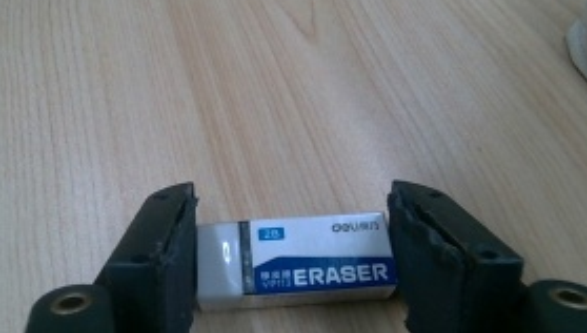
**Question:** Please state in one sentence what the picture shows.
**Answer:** The picture shows a white eraser in a blue and white sleeve positioned between the black jaws of a gripper above a wood-grain surface.

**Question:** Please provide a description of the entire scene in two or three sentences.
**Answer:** A white eraser with a blue and white printed sleeve lies between two black gripper jaws at the bottom of the view. The surface beneath it is light brown with a visible wood grain. Part of a pale object is visible at the upper right edge.

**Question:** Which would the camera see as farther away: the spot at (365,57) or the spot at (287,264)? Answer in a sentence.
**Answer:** That would be the spot at (365,57).

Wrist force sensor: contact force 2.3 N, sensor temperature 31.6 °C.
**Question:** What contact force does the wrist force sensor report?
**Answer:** 2.3 N

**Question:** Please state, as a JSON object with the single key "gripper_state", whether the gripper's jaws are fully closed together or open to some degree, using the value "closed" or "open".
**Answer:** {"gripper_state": "open"}

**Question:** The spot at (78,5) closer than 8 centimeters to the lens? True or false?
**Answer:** False

